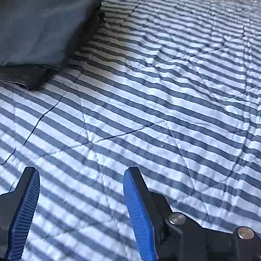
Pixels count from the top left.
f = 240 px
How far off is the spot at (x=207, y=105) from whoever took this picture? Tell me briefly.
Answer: Around 336 millimeters.
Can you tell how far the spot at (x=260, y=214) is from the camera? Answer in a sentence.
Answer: That's 251 millimeters.
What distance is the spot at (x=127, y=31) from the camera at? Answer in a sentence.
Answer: Its depth is about 442 millimeters.
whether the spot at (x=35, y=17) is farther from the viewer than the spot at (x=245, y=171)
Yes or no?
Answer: yes
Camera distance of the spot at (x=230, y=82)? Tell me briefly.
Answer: Roughly 369 millimeters.
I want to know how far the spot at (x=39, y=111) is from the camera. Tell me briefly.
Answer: Looks like 328 millimeters.
